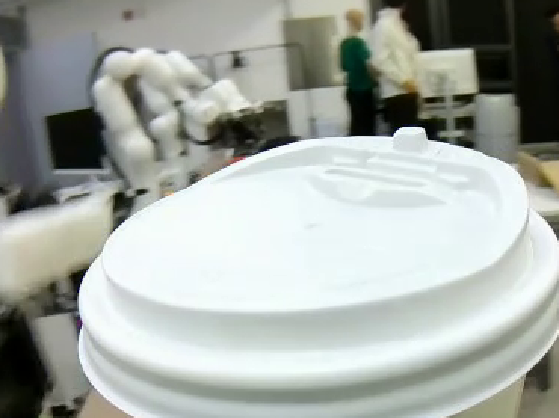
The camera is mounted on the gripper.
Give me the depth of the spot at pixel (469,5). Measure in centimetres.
611 cm

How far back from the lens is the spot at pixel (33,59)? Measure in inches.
233 in

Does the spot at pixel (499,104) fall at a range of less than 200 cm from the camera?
No

